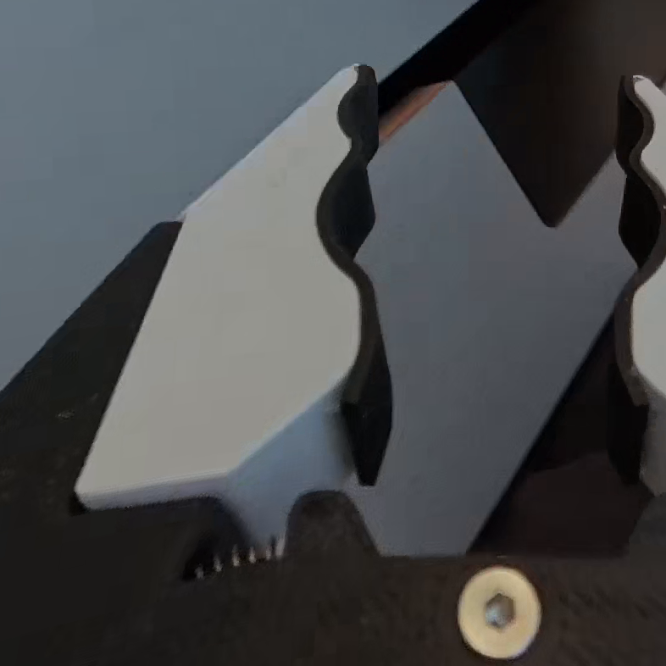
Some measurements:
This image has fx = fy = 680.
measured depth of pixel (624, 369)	7cm.
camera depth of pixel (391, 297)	29cm.
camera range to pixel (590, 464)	33cm.
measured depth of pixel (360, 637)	6cm.
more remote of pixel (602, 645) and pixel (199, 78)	Pixel (199, 78).
